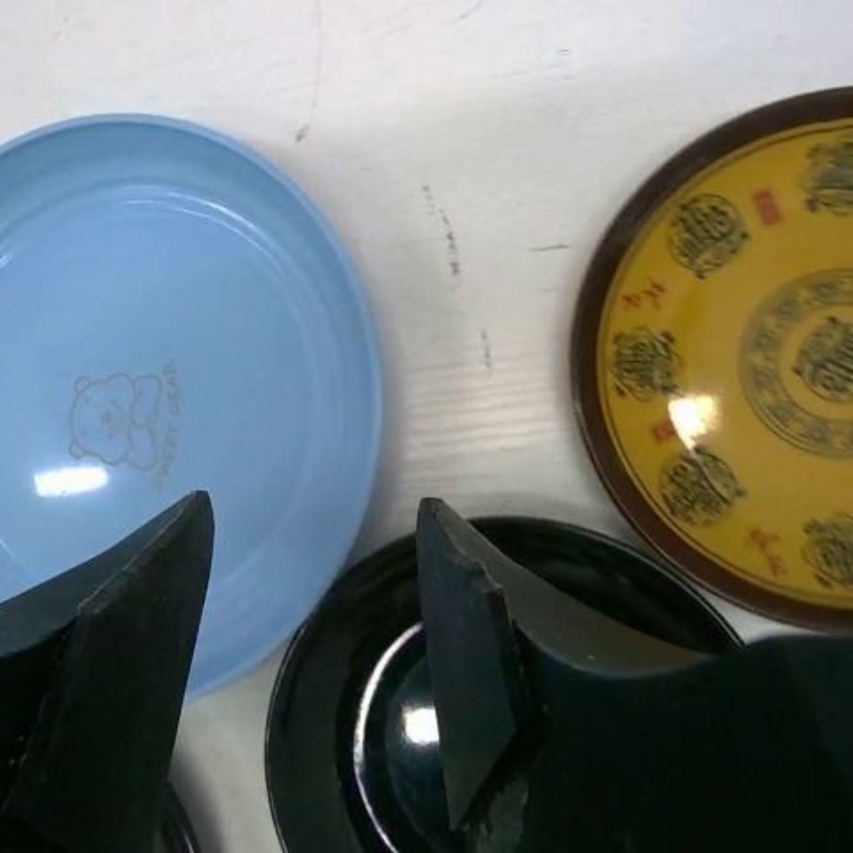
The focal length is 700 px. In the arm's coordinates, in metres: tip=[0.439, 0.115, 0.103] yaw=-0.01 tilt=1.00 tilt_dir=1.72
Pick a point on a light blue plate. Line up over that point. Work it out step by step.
Light blue plate: at (118, 324)
Going straight down, the gripper lands at: (385, 511)
Gap right in the image ≈ -0.100 m
Gap up in the image ≈ 0.068 m
Image right, in the arm's axes = (cos(yaw), sin(yaw)) = (cos(-0.01), sin(-0.01)) = (1.000, -0.010)
Image up, in the arm's axes = (-sin(yaw), cos(yaw)) = (0.010, 1.000)
Move = gap right × image right + gap up × image up = -0.100 × (1.000, -0.010) + 0.068 × (0.010, 1.000) = (-0.099, 0.069) m
Goal = tip + move = (0.439, 0.115) + (-0.099, 0.069) = (0.340, 0.184) m
Length of the move = √((-0.099)² + 0.069²) = 0.121 m
Lined up before the move (within 0.02 m)? 0.121 ≥ 0.02, so no
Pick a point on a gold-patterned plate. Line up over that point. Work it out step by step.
Gold-patterned plate: at (741, 342)
Going straight down, the gripper lands at: (385, 511)
Gap right in the image ≈ 0.108 m
Gap up in the image ≈ 0.052 m
Image right, in the arm's axes = (cos(yaw), sin(yaw)) = (cos(-0.01), sin(-0.01)) = (1.000, -0.010)
Image up, in the arm's axes = (-sin(yaw), cos(yaw)) = (0.010, 1.000)
Move = gap right × image right + gap up × image up = 0.108 × (1.000, -0.010) + 0.052 × (0.010, 1.000) = (0.109, 0.051) m
Goal = tip + move = (0.439, 0.115) + (0.109, 0.051) = (0.548, 0.166) m
Length of the move = √(0.109² + 0.051²) = 0.120 m
Lined up before the move (within 0.02 m)? 0.120 ≥ 0.02, so no
